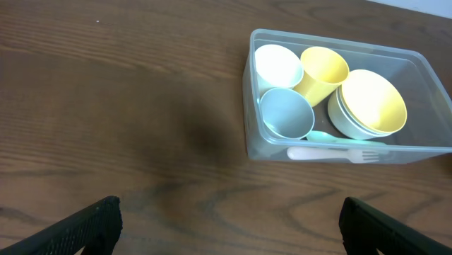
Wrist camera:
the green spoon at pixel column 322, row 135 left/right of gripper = right
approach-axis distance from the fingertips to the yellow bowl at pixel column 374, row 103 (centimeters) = 30.8
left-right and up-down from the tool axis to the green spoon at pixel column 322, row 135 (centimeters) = 15.9 right, then 10.9 down
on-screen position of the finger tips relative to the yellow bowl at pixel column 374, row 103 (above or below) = below
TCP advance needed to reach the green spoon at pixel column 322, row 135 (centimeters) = 26.9
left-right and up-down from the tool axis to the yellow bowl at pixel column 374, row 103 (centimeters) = 25.8 right, then 6.5 down
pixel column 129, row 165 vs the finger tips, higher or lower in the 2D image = higher
